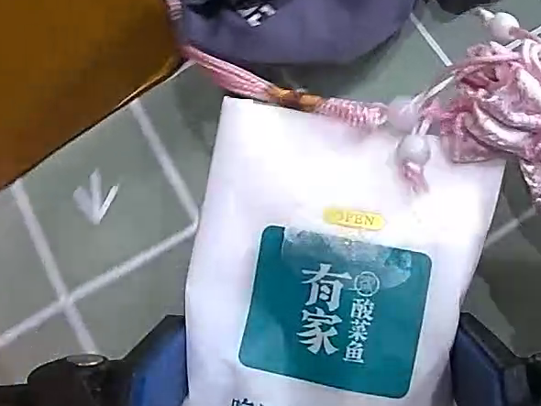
Prompt: 1 cm wide hole, the teal label at pixel 335,314 pass or not
Return a boolean.
Response: false

Prompt: Please report the distance between the lens and the teal label at pixel 335,314.
Response: ~13.6 cm

